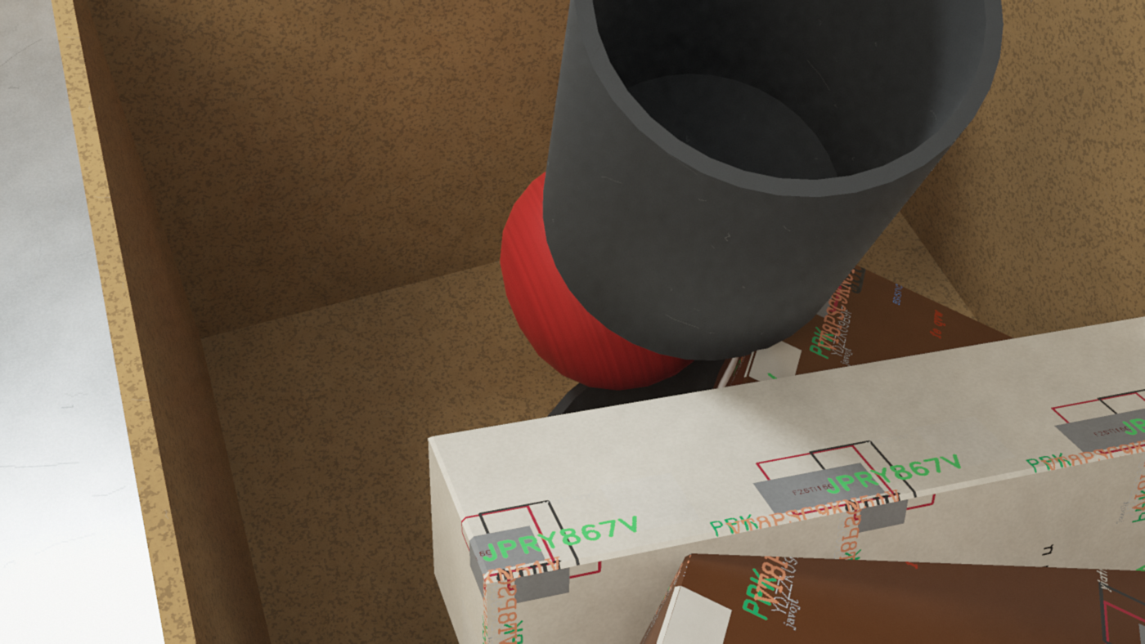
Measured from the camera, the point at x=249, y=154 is 0.409 metres away.
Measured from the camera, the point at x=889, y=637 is 0.247 metres away.
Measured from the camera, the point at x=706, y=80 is 0.325 metres away.
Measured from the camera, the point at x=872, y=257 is 0.483 metres away.
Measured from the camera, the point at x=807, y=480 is 0.261 metres away.
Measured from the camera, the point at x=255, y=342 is 0.459 metres away.
